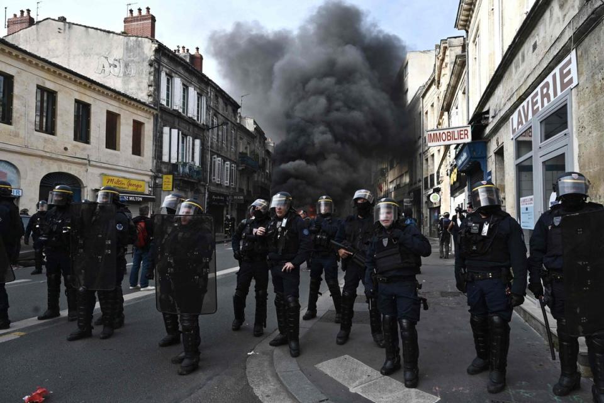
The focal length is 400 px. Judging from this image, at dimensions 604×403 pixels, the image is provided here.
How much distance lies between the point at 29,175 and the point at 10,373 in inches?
497

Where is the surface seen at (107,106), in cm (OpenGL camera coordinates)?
(-846, 414, -1731)

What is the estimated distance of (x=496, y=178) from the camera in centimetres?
924

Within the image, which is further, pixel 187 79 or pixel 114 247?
pixel 187 79

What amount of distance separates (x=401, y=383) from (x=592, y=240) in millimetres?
1652

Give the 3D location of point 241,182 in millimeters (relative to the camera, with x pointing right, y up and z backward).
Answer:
(-4858, 1535, -31891)

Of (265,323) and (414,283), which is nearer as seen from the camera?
(414,283)

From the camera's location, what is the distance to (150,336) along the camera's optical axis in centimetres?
420

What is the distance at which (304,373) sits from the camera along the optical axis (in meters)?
3.20

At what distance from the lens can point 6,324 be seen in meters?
4.39

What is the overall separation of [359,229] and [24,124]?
544 inches

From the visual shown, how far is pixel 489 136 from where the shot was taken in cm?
977

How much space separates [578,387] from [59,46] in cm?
2410

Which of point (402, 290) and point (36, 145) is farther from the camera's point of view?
point (36, 145)

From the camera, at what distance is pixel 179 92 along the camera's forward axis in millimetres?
22203

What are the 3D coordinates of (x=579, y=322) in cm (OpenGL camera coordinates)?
(185, -81, -266)

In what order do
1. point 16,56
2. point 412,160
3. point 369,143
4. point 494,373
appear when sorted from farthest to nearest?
point 412,160 → point 369,143 → point 16,56 → point 494,373

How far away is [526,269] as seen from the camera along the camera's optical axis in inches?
117

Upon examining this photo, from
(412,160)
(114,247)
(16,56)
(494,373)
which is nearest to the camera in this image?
(494,373)

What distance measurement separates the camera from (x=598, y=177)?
4.27m

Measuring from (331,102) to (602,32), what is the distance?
15.4 metres

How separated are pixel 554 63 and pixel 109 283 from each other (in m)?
6.17

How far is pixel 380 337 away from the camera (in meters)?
3.87
